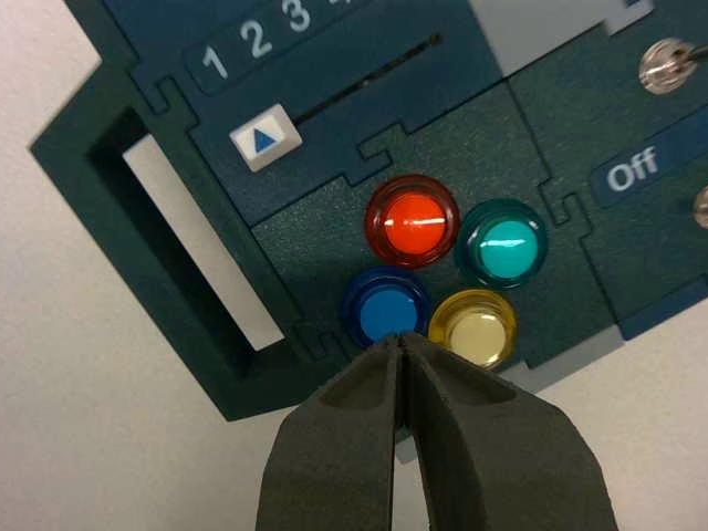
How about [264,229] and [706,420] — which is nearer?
[264,229]

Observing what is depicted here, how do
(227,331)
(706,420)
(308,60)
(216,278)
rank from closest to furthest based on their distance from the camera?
(308,60) < (227,331) < (216,278) < (706,420)

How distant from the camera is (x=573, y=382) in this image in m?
0.28

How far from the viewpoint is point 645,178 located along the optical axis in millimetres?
166

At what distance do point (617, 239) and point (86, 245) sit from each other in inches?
9.82

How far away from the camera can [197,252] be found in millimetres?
255

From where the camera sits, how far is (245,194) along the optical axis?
0.532 feet

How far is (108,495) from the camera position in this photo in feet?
0.95

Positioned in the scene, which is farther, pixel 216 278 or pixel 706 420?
pixel 706 420

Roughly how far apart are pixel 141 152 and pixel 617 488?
1.135 ft

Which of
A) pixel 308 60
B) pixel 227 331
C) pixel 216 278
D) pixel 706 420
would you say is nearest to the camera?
pixel 308 60

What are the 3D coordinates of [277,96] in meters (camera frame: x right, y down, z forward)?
(-0.025, -0.055, 0.155)

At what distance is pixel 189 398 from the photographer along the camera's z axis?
10.85 inches

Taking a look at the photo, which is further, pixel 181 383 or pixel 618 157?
pixel 181 383

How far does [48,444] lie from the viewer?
279 millimetres

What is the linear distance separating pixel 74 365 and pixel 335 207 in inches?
7.74

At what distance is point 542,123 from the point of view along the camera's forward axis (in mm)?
161

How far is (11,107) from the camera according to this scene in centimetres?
23.7

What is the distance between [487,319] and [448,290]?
1.7cm

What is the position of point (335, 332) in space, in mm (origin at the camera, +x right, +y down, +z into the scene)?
(-7, 24, 175)

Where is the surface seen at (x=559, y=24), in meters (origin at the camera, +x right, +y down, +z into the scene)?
(0.067, -0.079, 0.154)

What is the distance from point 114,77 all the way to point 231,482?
9.23 inches

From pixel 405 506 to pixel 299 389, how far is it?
0.16 metres
